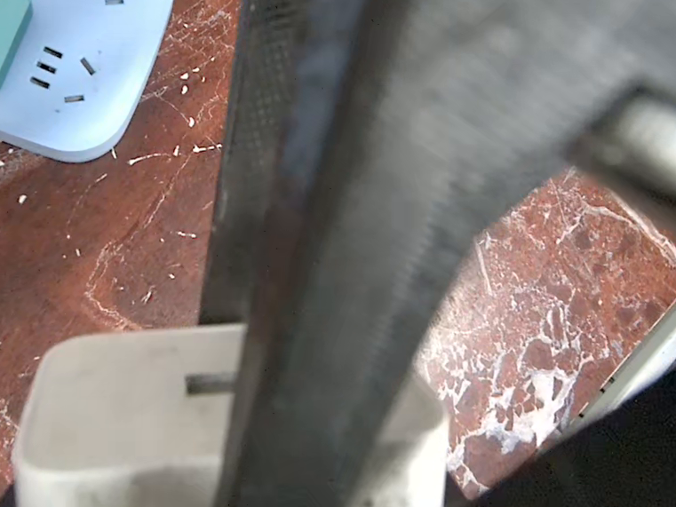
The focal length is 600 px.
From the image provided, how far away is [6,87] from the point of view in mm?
207

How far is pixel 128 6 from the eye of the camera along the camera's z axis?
8.86 inches

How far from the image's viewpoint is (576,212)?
0.343 m

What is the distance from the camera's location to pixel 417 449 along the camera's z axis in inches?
3.00

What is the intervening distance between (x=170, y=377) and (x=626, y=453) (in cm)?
5.1

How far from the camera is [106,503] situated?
66 mm

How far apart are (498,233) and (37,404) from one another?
0.280 meters

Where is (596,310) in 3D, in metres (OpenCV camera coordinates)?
(0.131, 0.025, 0.345)

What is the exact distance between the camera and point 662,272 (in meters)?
0.363

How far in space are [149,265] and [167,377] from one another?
18.7 cm

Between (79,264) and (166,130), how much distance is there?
67 millimetres

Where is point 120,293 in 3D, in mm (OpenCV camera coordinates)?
(-95, 16, 251)

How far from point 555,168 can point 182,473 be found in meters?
0.052

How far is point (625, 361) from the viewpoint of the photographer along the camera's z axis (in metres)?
0.352

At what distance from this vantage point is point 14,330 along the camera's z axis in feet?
0.771

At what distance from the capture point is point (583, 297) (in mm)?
343

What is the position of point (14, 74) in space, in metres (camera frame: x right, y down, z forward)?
(-0.125, -0.064, 0.208)
